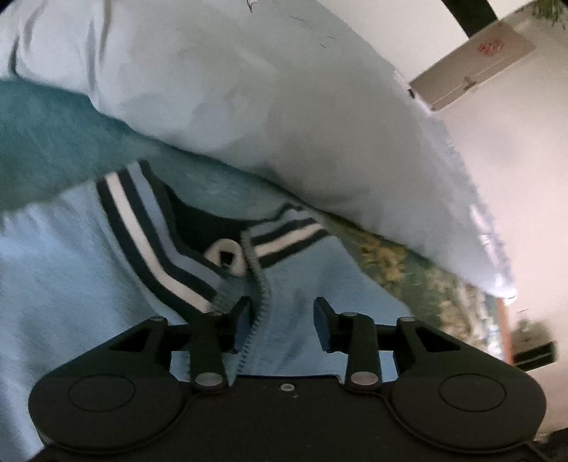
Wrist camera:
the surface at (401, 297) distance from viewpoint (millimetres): 262
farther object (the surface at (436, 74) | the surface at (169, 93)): surface at (436, 74)
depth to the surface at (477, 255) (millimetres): 414
